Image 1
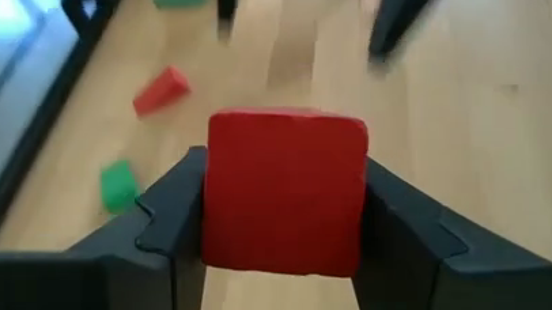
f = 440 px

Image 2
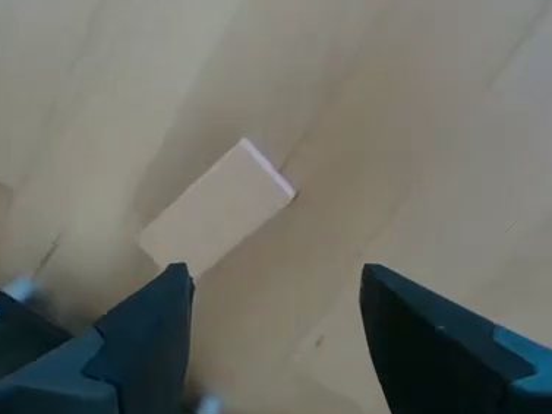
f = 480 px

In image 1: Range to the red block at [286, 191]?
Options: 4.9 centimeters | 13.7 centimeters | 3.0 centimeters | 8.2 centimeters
8.2 centimeters
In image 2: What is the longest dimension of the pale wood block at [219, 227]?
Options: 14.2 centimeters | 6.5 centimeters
6.5 centimeters
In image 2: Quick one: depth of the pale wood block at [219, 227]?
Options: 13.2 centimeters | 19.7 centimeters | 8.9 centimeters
19.7 centimeters
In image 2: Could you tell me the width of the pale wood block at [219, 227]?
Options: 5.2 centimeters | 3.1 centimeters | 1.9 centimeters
3.1 centimeters
